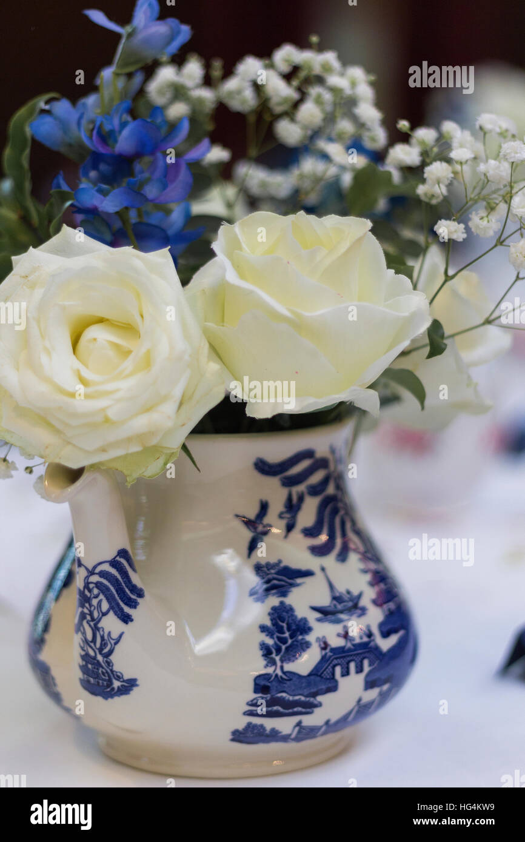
End to end, the jug base near (217, 764) spans about 3.4 inches.
The porcelain jug near (222, 609) is at a depth of 16.7 inches.
The white baby's breath cluster near (304, 120) is approximately 2.3 inches in width.
For the jug spout near (99, 584), the width is 0.8 inches.
The estimated width of the porcelain jug near (222, 609) is 4.9 inches.
To fit around the white rose near (306, 308), the fingers should spread 2.6 inches.
